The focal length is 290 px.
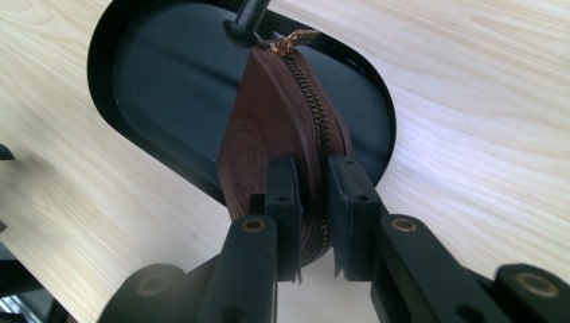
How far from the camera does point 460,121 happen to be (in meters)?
0.218

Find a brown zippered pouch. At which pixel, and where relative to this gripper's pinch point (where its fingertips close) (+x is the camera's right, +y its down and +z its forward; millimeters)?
(282, 128), offset (-10, -21, 16)

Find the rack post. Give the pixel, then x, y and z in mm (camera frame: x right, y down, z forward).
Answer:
(245, 20), at (-23, -83, 172)

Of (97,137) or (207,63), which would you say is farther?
(97,137)

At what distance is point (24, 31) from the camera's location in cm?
34.5

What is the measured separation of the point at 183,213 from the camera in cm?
27.4

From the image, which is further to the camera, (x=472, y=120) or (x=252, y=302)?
(x=472, y=120)

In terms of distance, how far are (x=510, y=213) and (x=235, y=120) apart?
20.2 centimetres

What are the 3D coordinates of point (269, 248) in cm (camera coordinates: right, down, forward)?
(-0.3, 1.9, 6.3)

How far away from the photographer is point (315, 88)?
0.432 ft

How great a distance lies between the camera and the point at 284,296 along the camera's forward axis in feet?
0.803

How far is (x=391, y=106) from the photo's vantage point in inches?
8.90

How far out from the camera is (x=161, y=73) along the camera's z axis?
289 mm

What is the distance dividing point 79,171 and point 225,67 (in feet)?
0.638

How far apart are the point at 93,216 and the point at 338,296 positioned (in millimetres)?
256

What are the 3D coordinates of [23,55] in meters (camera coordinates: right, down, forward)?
(-0.308, -0.124, 0.343)

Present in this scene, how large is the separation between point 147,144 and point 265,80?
0.201 meters

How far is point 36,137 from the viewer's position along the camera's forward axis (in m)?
0.329

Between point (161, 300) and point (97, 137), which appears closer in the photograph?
point (161, 300)
